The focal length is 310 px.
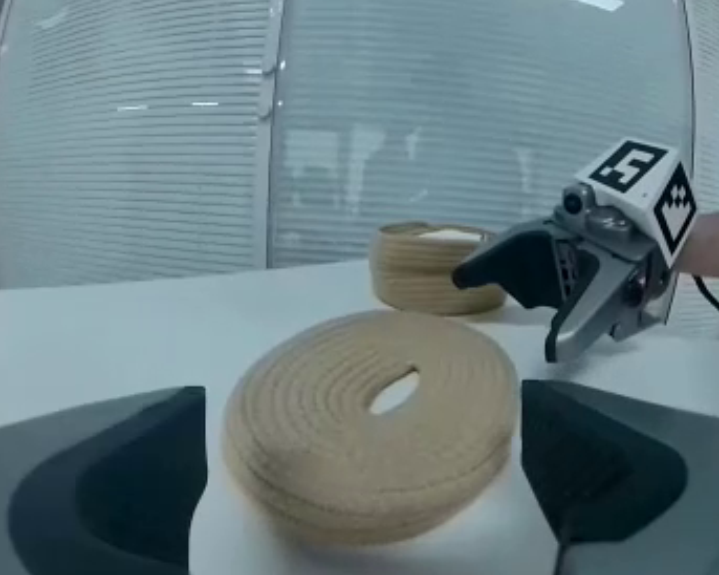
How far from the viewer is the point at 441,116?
57.5 centimetres

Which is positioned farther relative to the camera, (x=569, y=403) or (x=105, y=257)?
(x=105, y=257)

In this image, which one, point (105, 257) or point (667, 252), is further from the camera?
point (105, 257)

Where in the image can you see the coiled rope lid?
[334, 443]

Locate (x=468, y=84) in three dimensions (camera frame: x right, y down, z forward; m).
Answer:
(0.225, -0.415, 0.547)

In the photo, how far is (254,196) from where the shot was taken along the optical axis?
0.635 m

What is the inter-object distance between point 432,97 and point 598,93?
402mm

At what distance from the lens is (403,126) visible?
1.928ft

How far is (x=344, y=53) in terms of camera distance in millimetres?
539

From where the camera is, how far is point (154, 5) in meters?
0.495

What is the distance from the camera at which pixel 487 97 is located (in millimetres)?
553

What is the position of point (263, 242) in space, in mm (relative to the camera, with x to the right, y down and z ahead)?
(-211, -95, 669)

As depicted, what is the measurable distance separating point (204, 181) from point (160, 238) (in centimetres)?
18.3

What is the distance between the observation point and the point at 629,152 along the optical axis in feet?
0.658

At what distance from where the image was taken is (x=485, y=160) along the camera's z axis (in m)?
0.600

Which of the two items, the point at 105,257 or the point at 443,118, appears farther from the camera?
the point at 105,257

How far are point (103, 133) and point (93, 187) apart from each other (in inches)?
5.50

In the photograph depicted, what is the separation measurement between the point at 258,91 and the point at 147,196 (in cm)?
35.9
